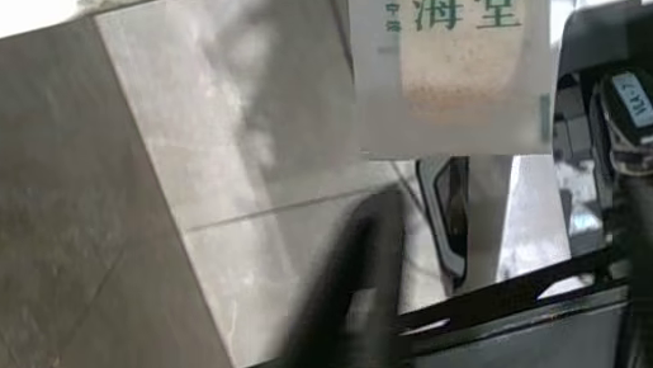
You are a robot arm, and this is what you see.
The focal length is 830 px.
estimated depth of the surface at <165, 177>:
111.0 centimetres
more distant of the surface at <142, 334> / the surface at <3, 150>:
the surface at <142, 334>
straight-line distance the surface at <38, 305> to the surface at <615, 302>:
57.0 centimetres
lens-to-surface at <240, 104> distance:
107.0 centimetres
